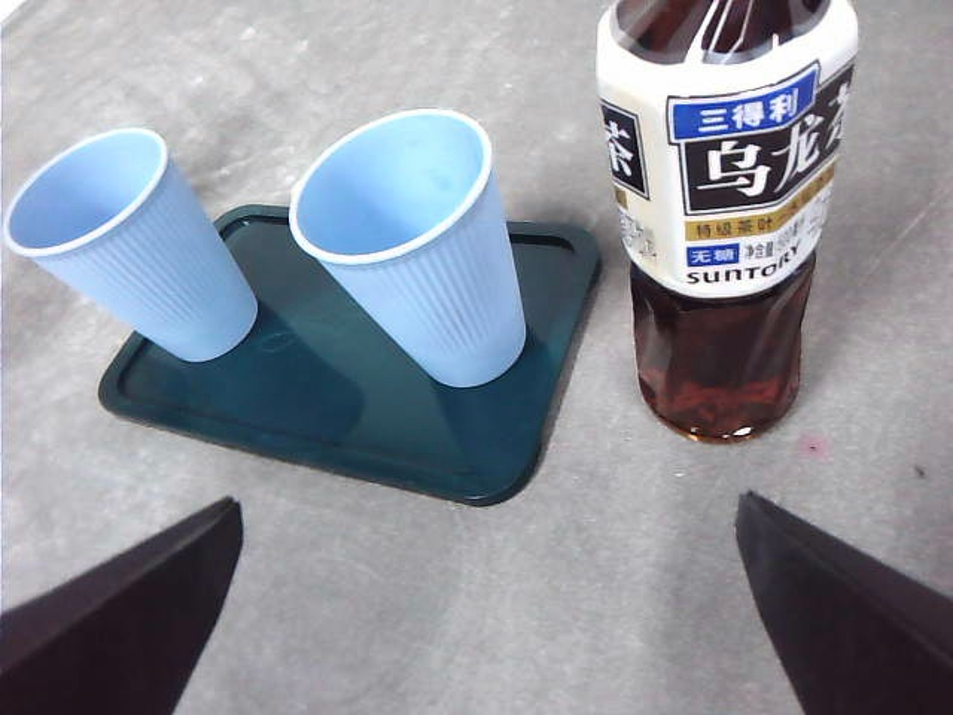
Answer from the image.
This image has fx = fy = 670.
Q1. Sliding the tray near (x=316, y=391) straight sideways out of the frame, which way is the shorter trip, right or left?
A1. Left

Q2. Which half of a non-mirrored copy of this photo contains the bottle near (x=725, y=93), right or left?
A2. Right

